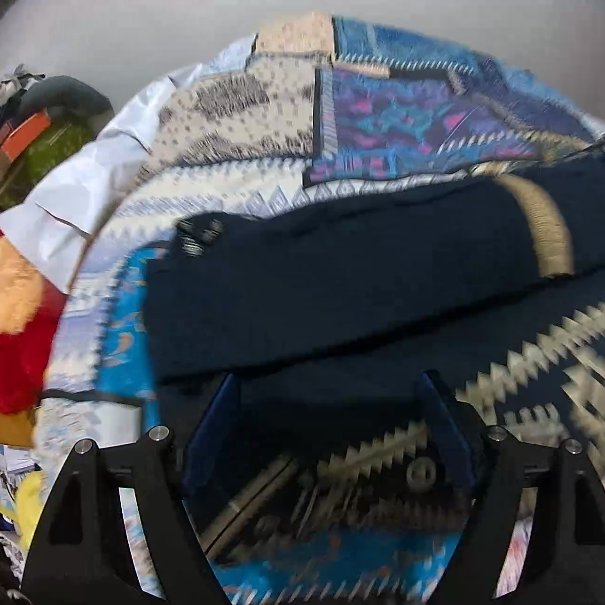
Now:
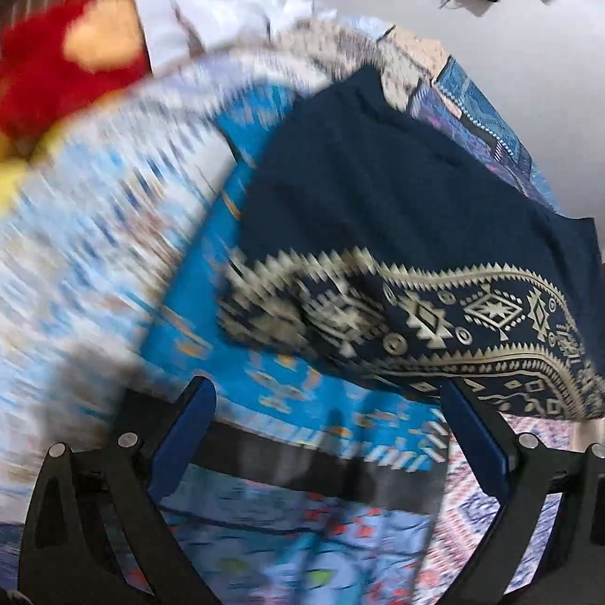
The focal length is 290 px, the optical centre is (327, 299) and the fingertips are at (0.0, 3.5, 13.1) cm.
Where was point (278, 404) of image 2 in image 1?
[308, 576]
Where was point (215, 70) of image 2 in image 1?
[96, 265]
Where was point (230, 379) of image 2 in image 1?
[251, 582]
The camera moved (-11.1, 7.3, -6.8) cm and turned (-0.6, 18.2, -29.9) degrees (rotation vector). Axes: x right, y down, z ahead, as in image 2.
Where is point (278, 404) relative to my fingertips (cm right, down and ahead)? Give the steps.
Match in image 1: (308, 576)
Lens distortion: too large to triangulate
Depth by eye ≈ 15.4 cm
Right of the camera ≈ -2.8 cm
Down from the camera ≈ 5.9 cm
Offset = (right, down, depth) − fingertips = (-2.8, 5.9, 15.4) − (0.0, 3.5, 13.1) = (-2.8, 2.4, 2.3) cm
Between the fingers? no
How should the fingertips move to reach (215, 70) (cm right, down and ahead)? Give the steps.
Match in image 1: (96, 265)
Lens distortion: too large to triangulate
Depth by eye ≈ 18.5 cm
Right of the camera ≈ -10.2 cm
Down from the camera ≈ -20.8 cm
Offset = (right, down, depth) − fingertips = (-10.2, -20.8, 18.5) − (0.0, 3.5, 13.1) = (-10.2, -24.3, 5.4) cm
Between the fingers? no
